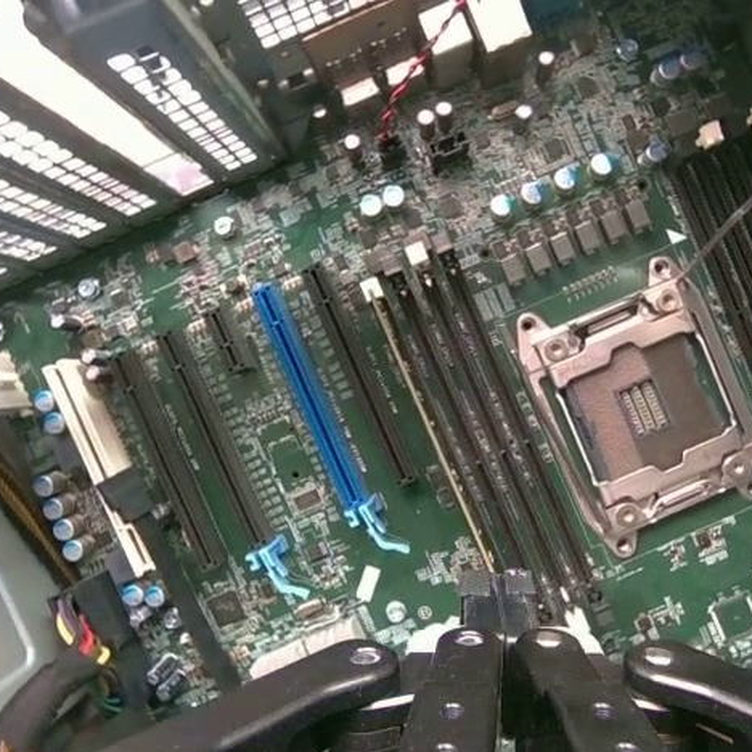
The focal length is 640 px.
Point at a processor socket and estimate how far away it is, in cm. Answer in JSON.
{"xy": [633, 384], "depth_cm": 24.5}
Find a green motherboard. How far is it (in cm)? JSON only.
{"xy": [744, 574], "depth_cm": 25.0}
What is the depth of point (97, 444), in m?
0.233
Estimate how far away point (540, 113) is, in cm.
24.4
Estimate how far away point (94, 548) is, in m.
0.248
